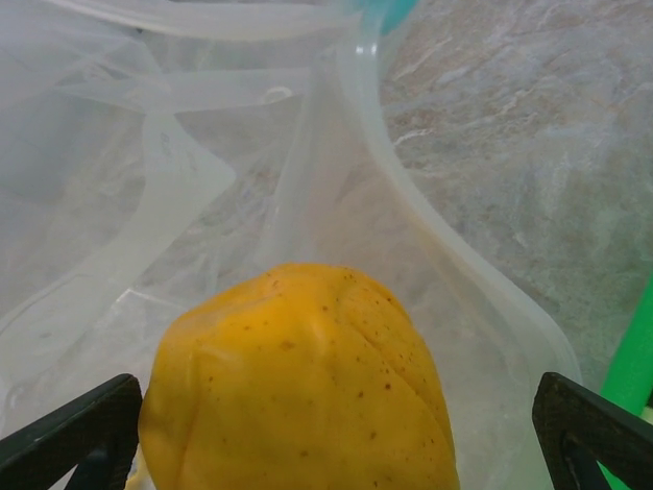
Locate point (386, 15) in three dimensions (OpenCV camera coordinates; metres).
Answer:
(0.070, -0.270, 0.476)

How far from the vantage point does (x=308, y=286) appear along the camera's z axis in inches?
3.75

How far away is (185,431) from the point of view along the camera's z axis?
8.2 cm

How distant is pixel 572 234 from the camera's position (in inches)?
11.96

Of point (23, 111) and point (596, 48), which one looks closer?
point (596, 48)

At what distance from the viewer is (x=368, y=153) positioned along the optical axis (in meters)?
0.396

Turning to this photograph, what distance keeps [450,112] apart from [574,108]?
0.104m

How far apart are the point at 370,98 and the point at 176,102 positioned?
0.864 ft

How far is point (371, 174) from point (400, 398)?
1.038 feet

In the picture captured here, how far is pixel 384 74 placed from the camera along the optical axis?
0.435 m

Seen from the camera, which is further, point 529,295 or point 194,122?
point 194,122

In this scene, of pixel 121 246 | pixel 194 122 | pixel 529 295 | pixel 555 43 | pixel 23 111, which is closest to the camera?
pixel 529 295

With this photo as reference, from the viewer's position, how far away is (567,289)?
0.288 m

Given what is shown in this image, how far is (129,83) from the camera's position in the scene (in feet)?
1.919

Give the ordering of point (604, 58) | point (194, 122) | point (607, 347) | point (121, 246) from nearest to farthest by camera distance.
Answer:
1. point (607, 347)
2. point (604, 58)
3. point (121, 246)
4. point (194, 122)

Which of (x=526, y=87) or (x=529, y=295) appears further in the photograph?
(x=526, y=87)

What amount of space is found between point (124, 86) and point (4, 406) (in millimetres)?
433

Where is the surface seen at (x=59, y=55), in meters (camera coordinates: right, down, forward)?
(-0.393, -0.279, 0.600)

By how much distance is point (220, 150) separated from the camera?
46.3 cm

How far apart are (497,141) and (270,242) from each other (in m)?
0.224

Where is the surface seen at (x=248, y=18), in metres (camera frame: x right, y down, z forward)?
(-0.107, -0.313, 0.561)

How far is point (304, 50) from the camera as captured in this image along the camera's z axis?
0.494 m

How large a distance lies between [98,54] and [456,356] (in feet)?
2.184
